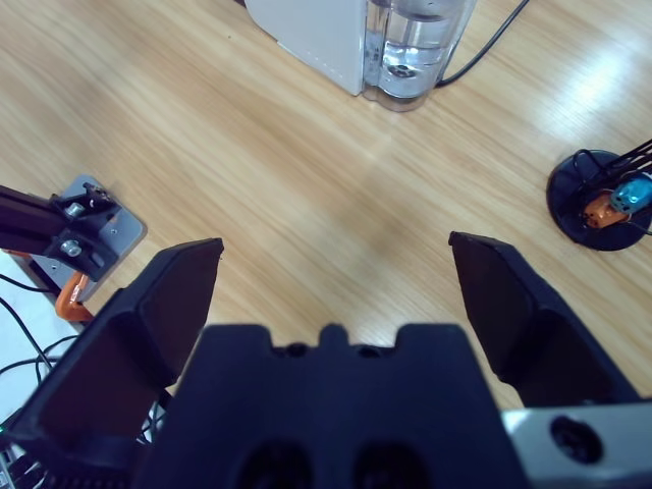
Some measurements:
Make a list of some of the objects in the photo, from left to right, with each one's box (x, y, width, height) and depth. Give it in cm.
metal mounting plate: [33, 175, 114, 127]; 33.4 cm
orange clamp: [55, 271, 39, 51]; 31.6 cm
white coffee machine: [244, 0, 232, 111]; 27.9 cm
black round stand: [547, 150, 105, 101]; 31.6 cm

